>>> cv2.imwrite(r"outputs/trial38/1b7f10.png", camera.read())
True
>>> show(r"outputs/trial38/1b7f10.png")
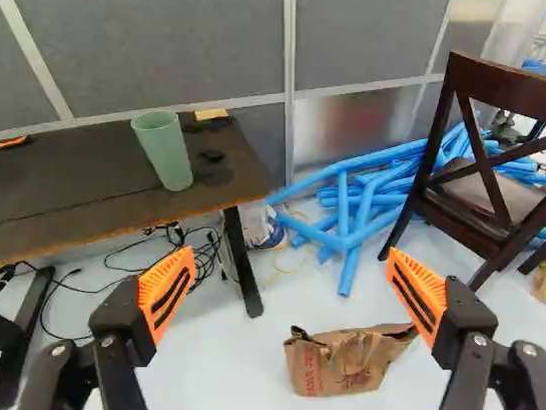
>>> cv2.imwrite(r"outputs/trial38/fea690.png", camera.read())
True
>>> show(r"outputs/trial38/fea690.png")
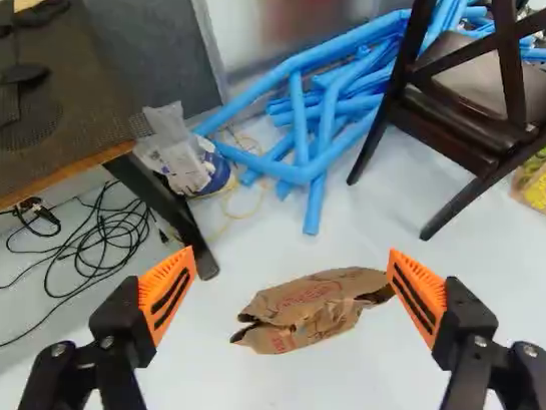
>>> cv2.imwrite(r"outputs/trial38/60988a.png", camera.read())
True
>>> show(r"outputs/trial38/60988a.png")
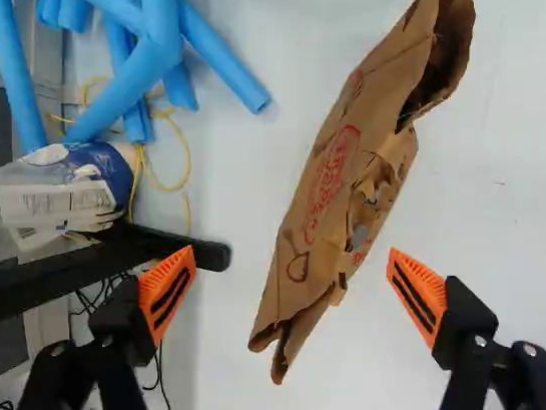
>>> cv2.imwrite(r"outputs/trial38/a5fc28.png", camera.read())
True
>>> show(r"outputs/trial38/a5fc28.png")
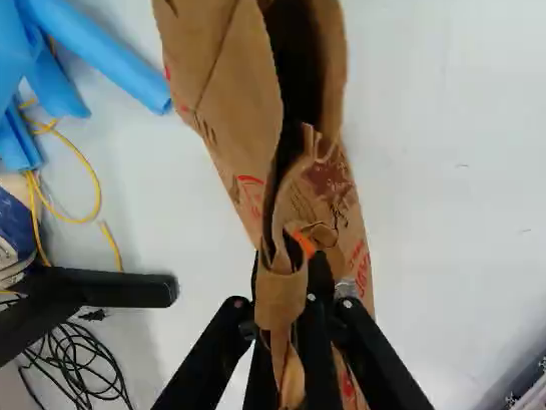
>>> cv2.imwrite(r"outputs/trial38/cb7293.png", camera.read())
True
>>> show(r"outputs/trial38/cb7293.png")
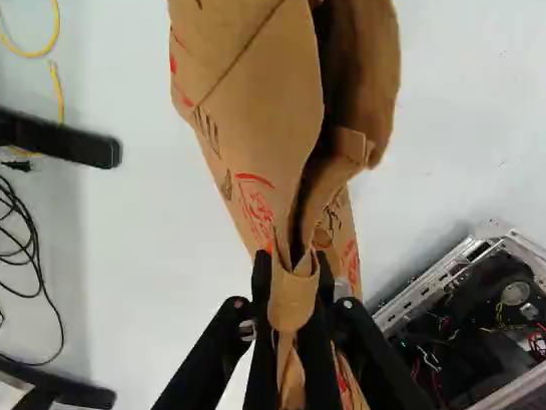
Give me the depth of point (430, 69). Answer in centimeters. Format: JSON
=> {"estimate_cm": 43.7}
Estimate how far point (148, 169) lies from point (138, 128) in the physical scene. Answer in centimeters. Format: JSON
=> {"estimate_cm": 9.0}
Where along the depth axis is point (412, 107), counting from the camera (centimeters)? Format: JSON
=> {"estimate_cm": 46.3}
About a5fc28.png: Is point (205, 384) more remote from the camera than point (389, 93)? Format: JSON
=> {"estimate": false}
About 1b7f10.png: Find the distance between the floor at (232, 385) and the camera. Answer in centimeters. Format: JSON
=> {"estimate_cm": 82.7}
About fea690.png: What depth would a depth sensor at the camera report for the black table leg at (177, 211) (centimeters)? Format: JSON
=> {"estimate_cm": 78.1}
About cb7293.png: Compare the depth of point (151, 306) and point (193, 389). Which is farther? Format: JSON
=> {"estimate": "point (151, 306)"}
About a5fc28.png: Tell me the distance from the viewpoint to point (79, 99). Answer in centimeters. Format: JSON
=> {"estimate_cm": 47.8}
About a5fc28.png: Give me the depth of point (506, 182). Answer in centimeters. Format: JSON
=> {"estimate_cm": 35.8}
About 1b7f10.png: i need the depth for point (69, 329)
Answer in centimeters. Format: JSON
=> {"estimate_cm": 100.9}
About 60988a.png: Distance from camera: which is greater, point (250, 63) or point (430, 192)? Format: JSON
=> {"estimate": "point (250, 63)"}
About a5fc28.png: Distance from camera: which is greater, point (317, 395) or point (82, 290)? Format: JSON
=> {"estimate": "point (82, 290)"}
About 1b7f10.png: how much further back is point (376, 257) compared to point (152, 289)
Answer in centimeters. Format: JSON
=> {"estimate_cm": 104.9}
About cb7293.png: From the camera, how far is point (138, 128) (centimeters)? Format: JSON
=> {"estimate_cm": 53.5}
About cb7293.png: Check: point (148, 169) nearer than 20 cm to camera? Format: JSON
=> {"estimate": false}
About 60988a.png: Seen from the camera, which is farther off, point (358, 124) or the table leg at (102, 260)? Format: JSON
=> {"estimate": "table leg at (102, 260)"}
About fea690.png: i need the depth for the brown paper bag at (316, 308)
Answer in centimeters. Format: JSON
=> {"estimate_cm": 50.0}
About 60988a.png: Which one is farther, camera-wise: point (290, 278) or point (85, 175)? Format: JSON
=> {"estimate": "point (85, 175)"}
